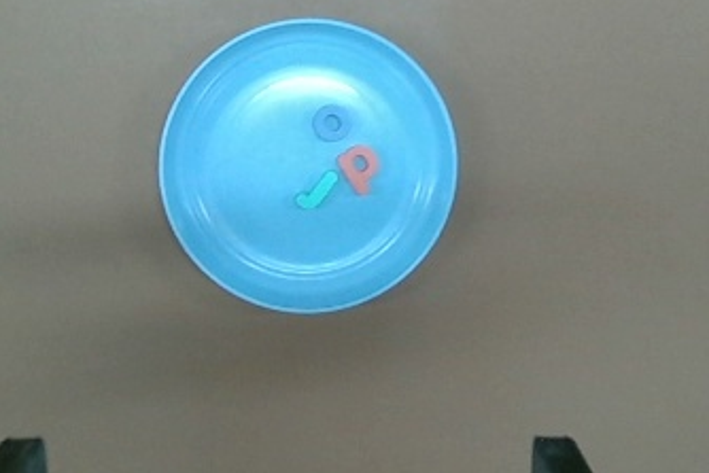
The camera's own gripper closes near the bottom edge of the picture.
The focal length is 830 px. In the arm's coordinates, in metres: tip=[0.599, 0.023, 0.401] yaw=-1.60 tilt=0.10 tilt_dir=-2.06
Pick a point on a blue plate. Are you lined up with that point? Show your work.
Blue plate: pixel (306, 155)
Going straight down, the gripper lands at: (275, 159)
Offset right in the image ~ 0.021 m
Offset up in the image ~ 0.002 m
Image right, in the arm's axes = (cos(yaw), sin(yaw)) = (cos(-1.60), sin(-1.60)) = (-0.029, -1.000)
Image up, in the arm's axes = (-sin(yaw), cos(yaw)) = (1.000, -0.029)
Move = offset right * image right + offset up * image up = 0.021 * (-0.029, -1.000) + 0.002 * (1.000, -0.029) = (0.001, -0.021) m
New position = tip + move = (0.599, 0.023) + (0.001, -0.021) = (0.600, 0.002) m
Distance to move = sqrt(0.001**2 + (-0.021)**2) = 0.021 m
Lined up (within 0.02 m)? 0.021 >= 0.02, so no
